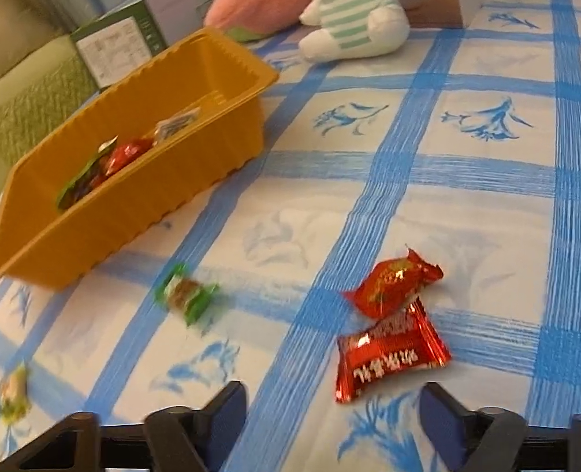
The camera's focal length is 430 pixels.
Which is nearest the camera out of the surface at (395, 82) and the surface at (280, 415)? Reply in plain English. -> The surface at (280, 415), I think.
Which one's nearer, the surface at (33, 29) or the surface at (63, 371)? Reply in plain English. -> Closer: the surface at (63, 371)
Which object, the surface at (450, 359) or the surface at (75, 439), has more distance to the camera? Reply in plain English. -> That would be the surface at (450, 359).
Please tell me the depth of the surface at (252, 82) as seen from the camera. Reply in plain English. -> Its depth is about 314 millimeters.
